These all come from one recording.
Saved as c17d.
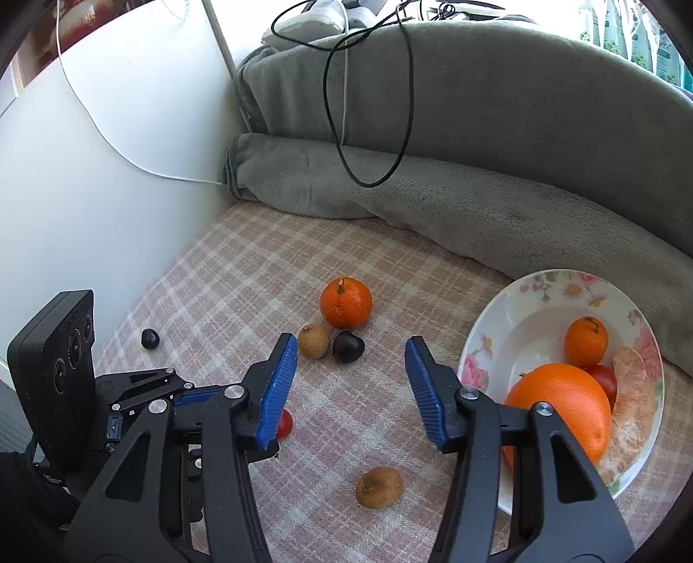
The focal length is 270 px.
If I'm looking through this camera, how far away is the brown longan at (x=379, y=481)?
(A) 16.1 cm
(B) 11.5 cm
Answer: B
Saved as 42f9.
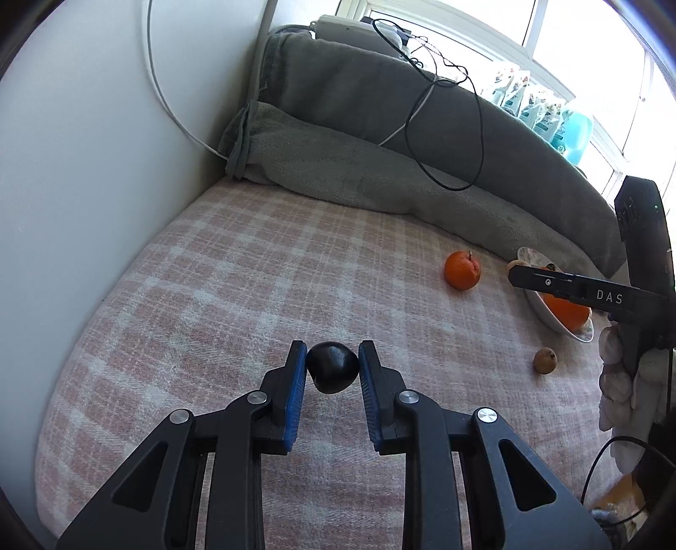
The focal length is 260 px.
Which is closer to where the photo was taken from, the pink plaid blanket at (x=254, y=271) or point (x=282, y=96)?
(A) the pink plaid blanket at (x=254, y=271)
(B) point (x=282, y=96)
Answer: A
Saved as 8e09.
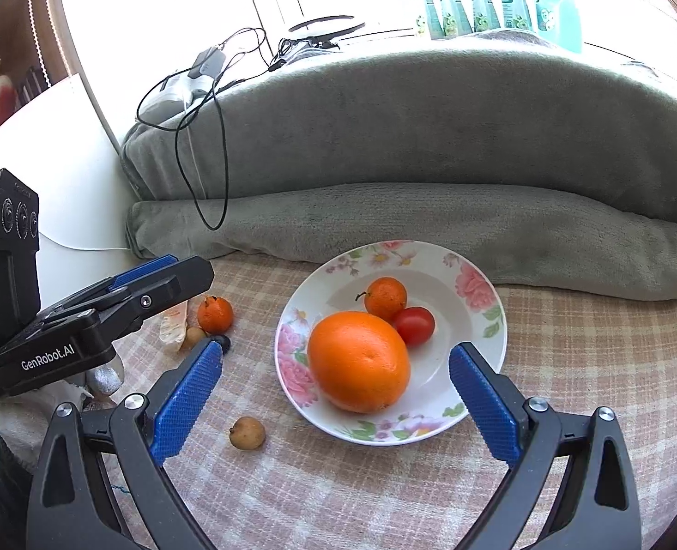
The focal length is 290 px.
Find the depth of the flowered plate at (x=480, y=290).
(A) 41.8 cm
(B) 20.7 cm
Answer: B
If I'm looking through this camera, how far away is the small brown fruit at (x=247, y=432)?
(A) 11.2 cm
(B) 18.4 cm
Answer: B
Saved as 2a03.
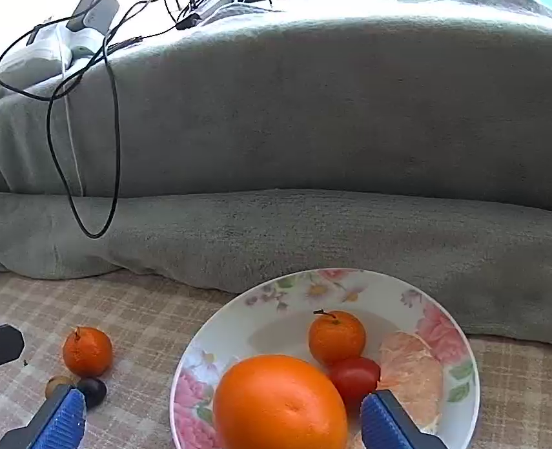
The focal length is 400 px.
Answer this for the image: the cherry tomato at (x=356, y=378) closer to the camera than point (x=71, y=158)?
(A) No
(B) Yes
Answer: B
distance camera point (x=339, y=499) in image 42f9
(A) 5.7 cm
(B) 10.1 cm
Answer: B
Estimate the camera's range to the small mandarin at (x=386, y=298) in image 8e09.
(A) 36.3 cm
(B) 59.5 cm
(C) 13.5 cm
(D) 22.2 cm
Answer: D
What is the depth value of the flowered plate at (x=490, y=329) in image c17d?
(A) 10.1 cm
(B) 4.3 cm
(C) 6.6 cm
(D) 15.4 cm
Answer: D
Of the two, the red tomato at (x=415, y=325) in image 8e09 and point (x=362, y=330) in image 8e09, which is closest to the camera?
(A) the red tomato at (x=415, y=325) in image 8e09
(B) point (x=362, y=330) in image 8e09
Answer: B
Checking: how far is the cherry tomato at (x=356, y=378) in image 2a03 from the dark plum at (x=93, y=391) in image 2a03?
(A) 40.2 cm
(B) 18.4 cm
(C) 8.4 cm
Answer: B
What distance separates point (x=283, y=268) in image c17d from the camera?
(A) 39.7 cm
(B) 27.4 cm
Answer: B
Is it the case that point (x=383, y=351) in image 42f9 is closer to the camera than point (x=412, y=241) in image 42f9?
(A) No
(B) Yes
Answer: B
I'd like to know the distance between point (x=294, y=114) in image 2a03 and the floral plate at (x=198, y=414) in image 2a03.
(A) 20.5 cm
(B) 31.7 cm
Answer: A
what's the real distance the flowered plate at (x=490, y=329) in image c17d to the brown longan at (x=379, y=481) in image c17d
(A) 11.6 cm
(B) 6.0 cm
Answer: A
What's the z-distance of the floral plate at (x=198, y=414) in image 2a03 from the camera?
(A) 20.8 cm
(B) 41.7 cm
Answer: A
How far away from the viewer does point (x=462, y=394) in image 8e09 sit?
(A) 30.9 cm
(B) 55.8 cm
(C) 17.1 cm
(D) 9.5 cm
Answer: D
